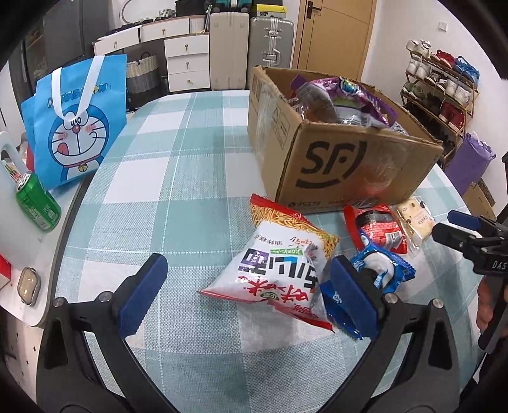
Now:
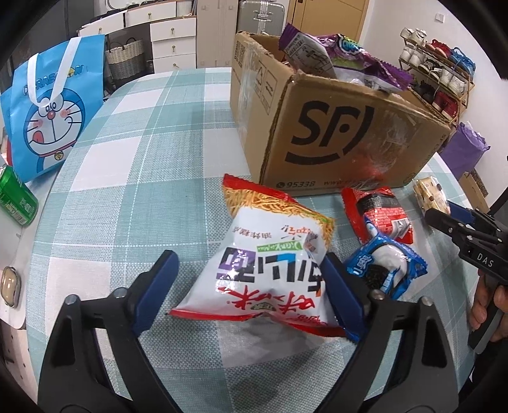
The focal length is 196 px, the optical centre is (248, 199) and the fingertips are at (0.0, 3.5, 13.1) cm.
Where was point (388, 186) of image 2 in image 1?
[386, 203]
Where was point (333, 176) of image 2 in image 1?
[335, 196]
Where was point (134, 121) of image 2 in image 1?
[160, 142]
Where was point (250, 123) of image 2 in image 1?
[266, 153]
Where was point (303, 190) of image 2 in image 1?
[311, 209]
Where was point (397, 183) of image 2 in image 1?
[395, 200]
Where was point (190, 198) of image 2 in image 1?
[217, 214]
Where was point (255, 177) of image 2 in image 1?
[271, 197]
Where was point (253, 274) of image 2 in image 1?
[265, 268]
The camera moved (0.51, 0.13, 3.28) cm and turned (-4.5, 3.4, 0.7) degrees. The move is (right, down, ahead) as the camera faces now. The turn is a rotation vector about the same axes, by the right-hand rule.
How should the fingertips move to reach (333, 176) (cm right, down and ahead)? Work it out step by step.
Same point in image 1: (335, 196)
Lens distortion: too large to triangulate
Estimated depth ≈ 14.2 cm
Right of the camera ≈ 6.6 cm
Down from the camera ≈ -1.8 cm
From the fingertips = (right, down, depth) − fingertips = (6.6, -1.8, 14.2) − (0.0, 3.5, 13.1) = (6.6, -5.3, 1.1) cm
Would the fingertips close on that exact spot? no
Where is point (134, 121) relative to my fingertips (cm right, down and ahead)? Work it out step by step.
Same point in image 1: (160, 142)
Lens distortion: too large to triangulate
Estimated depth ≈ 21.7 cm
Right of the camera ≈ -15.5 cm
Down from the camera ≈ -10.5 cm
From the fingertips = (right, down, depth) − fingertips = (-15.5, -10.5, 21.7) − (0.0, 3.5, 13.1) = (-15.5, -14.0, 8.6) cm
Would the fingertips close on that exact spot? no
